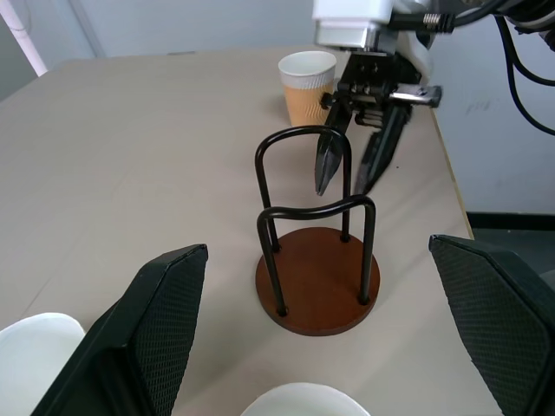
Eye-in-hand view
1. How far into the scene is point (381, 126), counting from the camera?
Roughly 26.6 centimeters
2. What's the distance between point (349, 322) and point (320, 348)?
Roughly 2.8 centimeters
3. how far is point (285, 264) from point (411, 73) in real life
Roughly 17.0 centimeters
4. I'm trying to figure out how much farther back point (320, 348) is than point (328, 403). Any idea?
Roughly 9.6 centimeters
